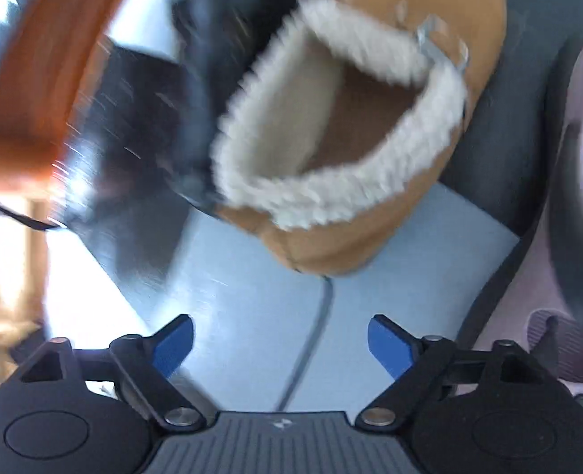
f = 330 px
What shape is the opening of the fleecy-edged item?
It's a rounded, roughly oval opening.

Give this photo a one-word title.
Footwear

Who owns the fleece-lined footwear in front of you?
Can't tell from the photo.

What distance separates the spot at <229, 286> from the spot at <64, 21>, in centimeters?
43.6 centimetres

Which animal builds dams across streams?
The beaver

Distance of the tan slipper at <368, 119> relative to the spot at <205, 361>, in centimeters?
24.6 centimetres

